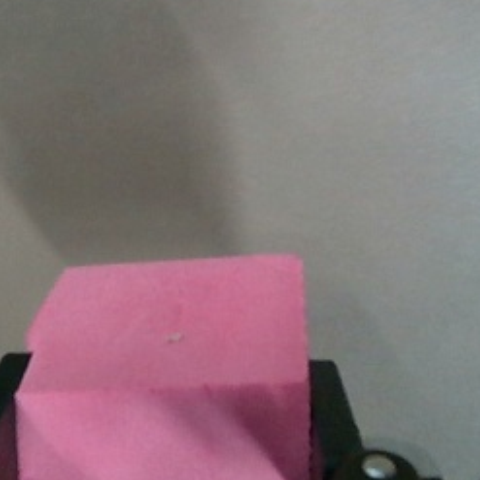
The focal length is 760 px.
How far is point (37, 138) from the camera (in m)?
0.262
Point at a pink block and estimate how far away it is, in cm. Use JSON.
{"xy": [164, 393], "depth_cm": 13.4}
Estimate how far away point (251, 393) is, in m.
0.132
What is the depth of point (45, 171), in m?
0.265
